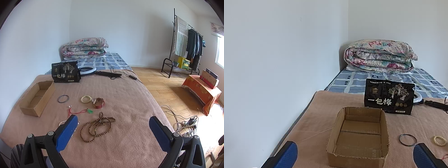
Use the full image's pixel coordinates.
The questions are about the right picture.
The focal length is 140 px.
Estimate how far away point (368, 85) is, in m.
0.652
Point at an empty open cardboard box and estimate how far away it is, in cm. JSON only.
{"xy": [358, 141], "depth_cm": 47.5}
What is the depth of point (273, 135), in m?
0.428
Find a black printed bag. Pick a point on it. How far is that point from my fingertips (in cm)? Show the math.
Where the fingertips would meet: at (353, 139), depth ≈ 13.1 cm
Black printed bag: at (389, 100), depth ≈ 64.3 cm
Ahead = object depth - fingertip depth = 64.3 - 13.1 = 51.2 cm
Right of the fingertips ≈ 16.5 cm
Down from the fingertips ≈ -5.1 cm
Straight-line distance = sqrt(ahead^2 + right^2 + down^2) = sqrt(51.2^2 + 16.5^2 + (-5.1)^2) = 54.0 cm
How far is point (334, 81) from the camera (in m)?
1.121
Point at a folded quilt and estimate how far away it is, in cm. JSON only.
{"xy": [380, 56], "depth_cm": 130.9}
